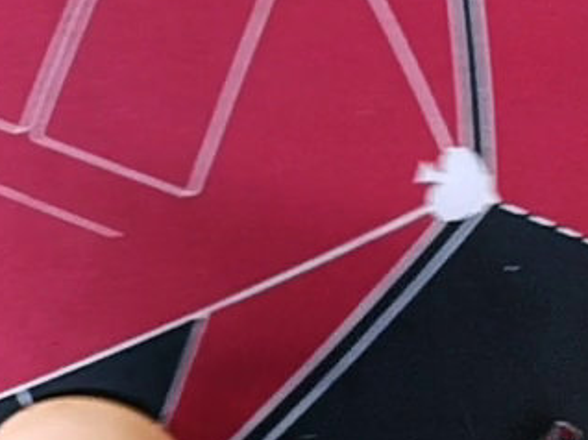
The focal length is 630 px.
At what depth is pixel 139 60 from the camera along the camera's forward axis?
12.1 cm

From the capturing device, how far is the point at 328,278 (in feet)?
0.416

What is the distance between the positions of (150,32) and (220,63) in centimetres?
1.6

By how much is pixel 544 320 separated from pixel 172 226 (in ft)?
0.275

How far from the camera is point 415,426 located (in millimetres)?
131

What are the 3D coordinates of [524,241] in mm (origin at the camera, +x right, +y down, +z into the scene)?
(50, 5, 131)

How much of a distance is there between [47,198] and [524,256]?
10.1 cm

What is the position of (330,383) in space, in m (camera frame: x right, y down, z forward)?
(0.008, 0.034, 0.128)

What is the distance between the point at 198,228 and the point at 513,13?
83 mm

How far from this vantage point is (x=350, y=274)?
12.7 centimetres

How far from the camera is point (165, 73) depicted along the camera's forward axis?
0.122 metres

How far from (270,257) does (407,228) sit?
0.029 metres

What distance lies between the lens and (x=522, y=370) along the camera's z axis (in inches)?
5.22

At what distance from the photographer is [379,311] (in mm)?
128

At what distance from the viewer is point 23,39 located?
118mm

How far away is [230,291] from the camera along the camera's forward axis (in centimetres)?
12.5

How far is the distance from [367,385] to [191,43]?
0.079 metres

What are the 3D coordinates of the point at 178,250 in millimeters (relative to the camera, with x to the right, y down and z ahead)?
(-23, 6, 123)
